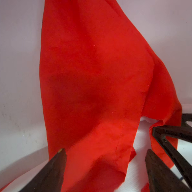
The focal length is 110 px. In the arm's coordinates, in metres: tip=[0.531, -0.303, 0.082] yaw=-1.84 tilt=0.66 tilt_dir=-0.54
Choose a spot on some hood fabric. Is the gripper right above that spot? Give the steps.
Hood fabric: pixel (91, 83)
Going straight down, the gripper lands at: (95, 140)
Error right in the picture ≈ -0.008 m
Error up in the picture ≈ 0.075 m
Picture right, in the arm's axes = (cos(yaw), sin(yaw)) = (cos(-1.84), sin(-1.84)) = (-0.266, -0.964)
Picture up, in the arm's axes = (-sin(yaw), cos(yaw)) = (0.964, -0.266)
Move = error right × picture right + error up × picture up = -0.008 × (-0.266, -0.964) + 0.075 × (0.964, -0.266) = (0.074, -0.012) m
New position = tip + move = (0.531, -0.303) + (0.074, -0.012) = (0.605, -0.315) m
Distance to move = √(0.074² + (-0.012)²) = 0.075 m
Lined up (within 0.02 m)? 0.075 ≥ 0.02, so no
